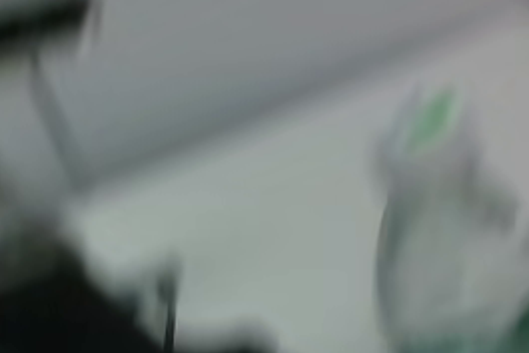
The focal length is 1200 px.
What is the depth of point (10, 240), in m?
0.403
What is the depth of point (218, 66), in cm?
84.2
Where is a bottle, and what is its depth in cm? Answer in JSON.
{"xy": [466, 276], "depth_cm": 37.8}
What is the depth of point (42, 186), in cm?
86.8
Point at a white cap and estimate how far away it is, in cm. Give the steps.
Pixel: (426, 146)
Opposite edges: (375, 151), (473, 124)
Apparent size = sqrt((473 - 375)^2 + (151 - 124)^2) = 102 px
Real size ≈ 3.0 cm
Distance = focal length * real size / apparent size = 1200 * 3.0 / 102 = 35.3 cm
